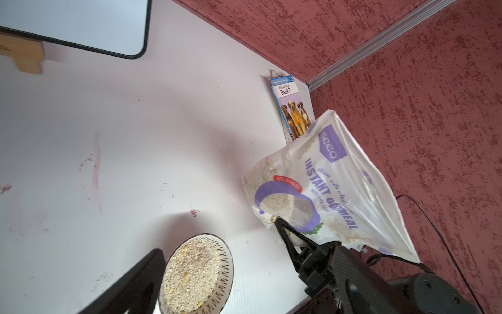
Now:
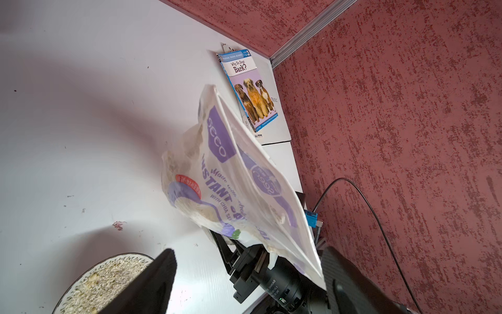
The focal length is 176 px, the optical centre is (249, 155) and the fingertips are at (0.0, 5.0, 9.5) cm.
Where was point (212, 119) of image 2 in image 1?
[326, 133]
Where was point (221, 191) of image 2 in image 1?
[321, 186]
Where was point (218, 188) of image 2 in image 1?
[319, 183]
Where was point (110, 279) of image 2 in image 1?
[197, 253]
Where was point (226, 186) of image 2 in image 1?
[328, 181]
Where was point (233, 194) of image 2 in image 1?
[335, 187]
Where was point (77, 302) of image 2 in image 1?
[174, 266]
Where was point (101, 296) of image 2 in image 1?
[191, 264]
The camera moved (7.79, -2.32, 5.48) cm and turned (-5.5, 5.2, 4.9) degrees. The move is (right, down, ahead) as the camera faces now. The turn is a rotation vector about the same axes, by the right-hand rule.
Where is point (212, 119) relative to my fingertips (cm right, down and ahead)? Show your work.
Match in image 1: (326, 133)
Lens distortion: small
With the camera's turn undone = (326, 133) rotated by (5.5, -5.2, -4.9) degrees = (306, 111)
Parallax in x = 306 - 212 = 94 px
Pixels from centre = 306 - 249 = 57 px
Depth = (focal length · move right - pixels from centre · move ahead) / parallax = (176 · 7.79 - 57 · 5.48) / 94 = (1371.04 - 312.36) / 94 = 1058.68 / 94 = 11.3 cm
Right of the camera = (x - centre x) · depth / focal length = (212 - 249) · 11.3 / 176 = -2.4 cm
Down from the camera = (y - centre y) · depth / focal length = (119 - 155) · 11.3 / 176 = -2.3 cm
Offset = (right, down, depth) - fingertips = (-2.4, -2.3, 11.3) - (0.0, 5.0, 9.5) = (-2.4, -7.3, 1.8) cm
Would the fingertips close on that exact spot? no
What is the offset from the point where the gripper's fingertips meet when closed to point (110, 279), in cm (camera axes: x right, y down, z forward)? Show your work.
Match in image 1: (197, 253)
Lens distortion: small
With the camera's turn undone = (197, 253) rotated by (5.5, -5.2, -4.9) degrees = (190, 239)
Parallax in x = 190 - 110 = 80 px
Pixels from centre = 190 - 249 = -59 px
Depth = (focal length · move right - pixels from centre · move ahead) / parallax = (176 · 7.79 - (-59) · 5.48) / 80 = (1371.04 - (-323.32)) / 80 = 1694.36 / 80 = 21.2 cm
Right of the camera ≈ -16.8 cm
Down from the camera ≈ 14.0 cm
Offset = (right, down, depth) - fingertips = (-16.8, 14.0, 21.2) - (0.0, 5.0, 9.5) = (-16.8, 9.0, 11.7) cm
Would the fingertips close on that exact spot? no
